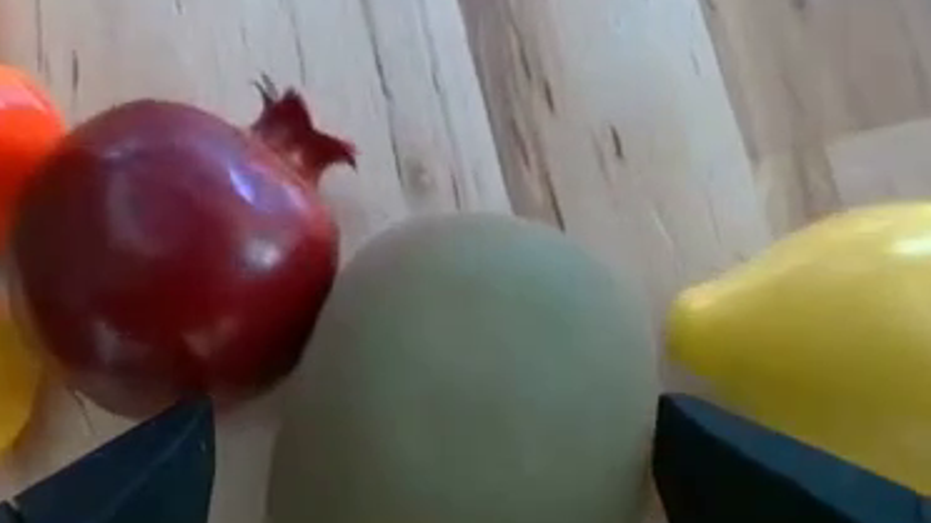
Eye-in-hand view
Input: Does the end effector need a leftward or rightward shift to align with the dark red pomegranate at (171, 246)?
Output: Left
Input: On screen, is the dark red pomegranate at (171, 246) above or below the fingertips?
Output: Above
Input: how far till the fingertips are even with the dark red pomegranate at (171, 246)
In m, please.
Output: Roughly 0.007 m
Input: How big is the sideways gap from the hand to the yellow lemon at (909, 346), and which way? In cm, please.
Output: Right by 6.2 cm
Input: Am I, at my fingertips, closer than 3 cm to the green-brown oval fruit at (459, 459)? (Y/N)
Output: Y
